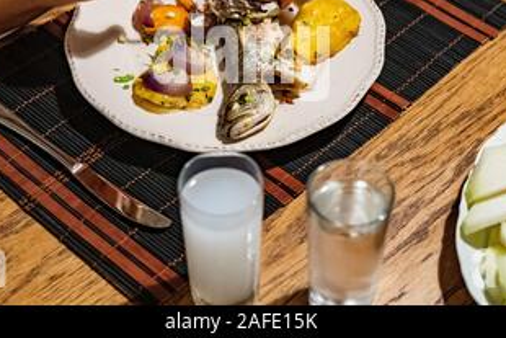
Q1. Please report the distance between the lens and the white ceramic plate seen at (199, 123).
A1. 107.8 centimeters

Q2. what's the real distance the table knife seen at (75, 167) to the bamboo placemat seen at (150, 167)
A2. 5.9 centimeters

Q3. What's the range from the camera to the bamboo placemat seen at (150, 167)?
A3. 107.2 centimeters

